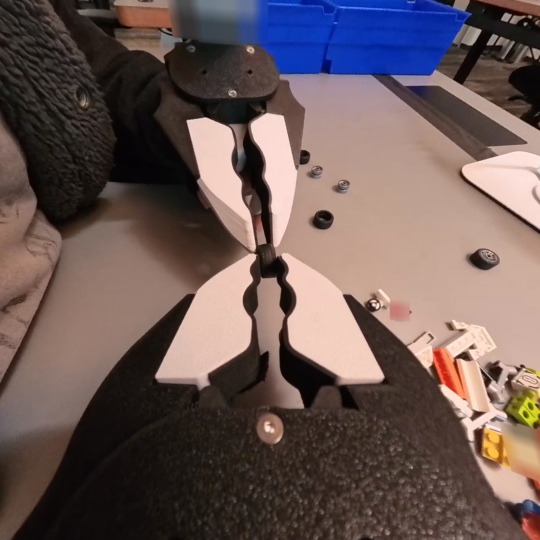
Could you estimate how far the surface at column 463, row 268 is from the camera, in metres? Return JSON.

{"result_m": 0.224}

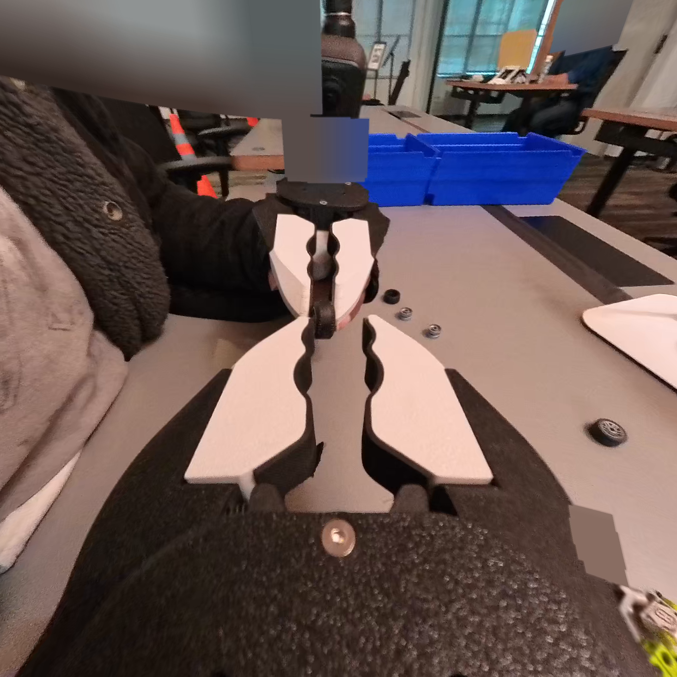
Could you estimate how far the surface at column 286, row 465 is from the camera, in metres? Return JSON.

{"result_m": 0.068}

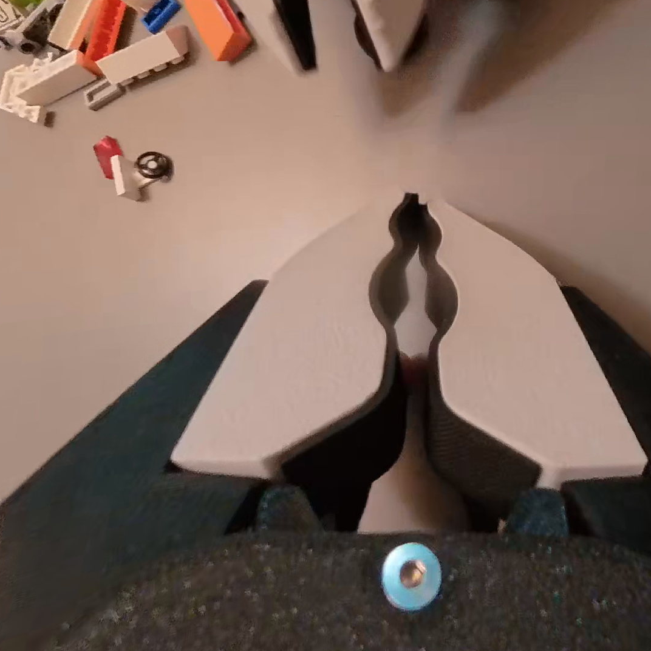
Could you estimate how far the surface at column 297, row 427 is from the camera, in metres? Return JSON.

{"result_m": 0.073}

